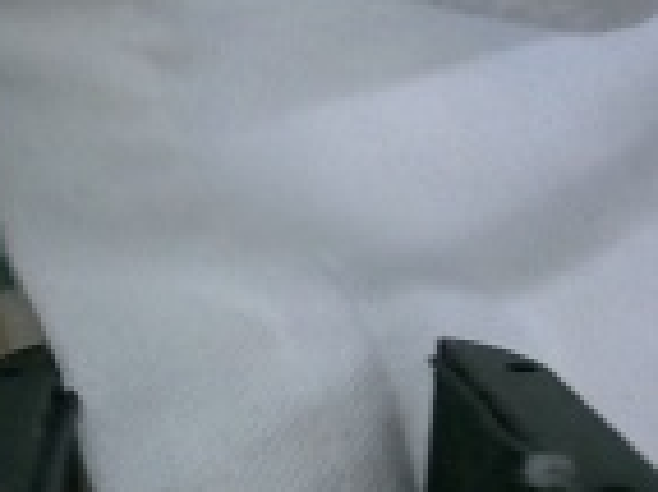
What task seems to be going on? Handling pale cloth
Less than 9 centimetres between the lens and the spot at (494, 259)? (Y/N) N
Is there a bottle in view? No, there is no bottle in view.
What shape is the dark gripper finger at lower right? It is wedge-shaped, with a narrow tip and a sloping right edge.
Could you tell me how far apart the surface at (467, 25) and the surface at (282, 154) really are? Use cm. roughly 5 centimetres
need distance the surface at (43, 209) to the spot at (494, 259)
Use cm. roughly 6 centimetres
